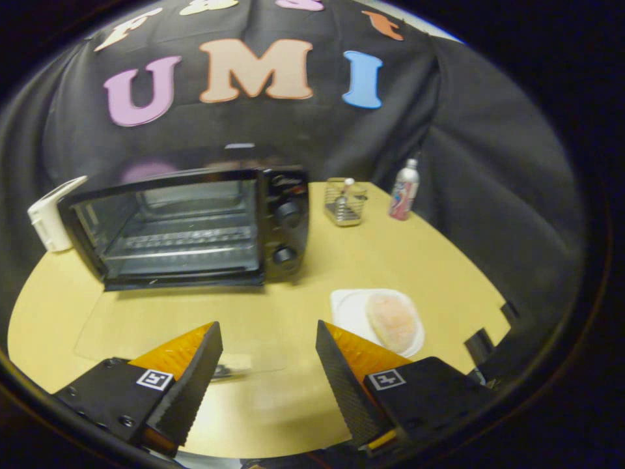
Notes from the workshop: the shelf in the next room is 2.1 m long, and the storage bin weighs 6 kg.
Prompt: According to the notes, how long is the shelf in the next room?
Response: The notes say the shelf in the next room is 2.1 m long.

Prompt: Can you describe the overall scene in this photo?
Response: A two-jawed gripper reaches over a round yellowish table that holds a black toaster oven, a small wire basket, a bottle and a white dish with something pale on it. Dark fabric hangs behind the table, with large colorful letters attached to it. The view is circular, with dark corners, as if through a fisheye lens.

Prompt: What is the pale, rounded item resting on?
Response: It is resting on a white dish on the table.

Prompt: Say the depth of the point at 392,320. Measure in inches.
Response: Around 10.1 in.

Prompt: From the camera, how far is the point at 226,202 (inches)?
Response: Around 16.6 in.

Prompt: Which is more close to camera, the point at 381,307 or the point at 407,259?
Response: The point at 381,307.

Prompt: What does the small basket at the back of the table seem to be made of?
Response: Metal wire

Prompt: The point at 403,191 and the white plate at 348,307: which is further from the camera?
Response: The point at 403,191.

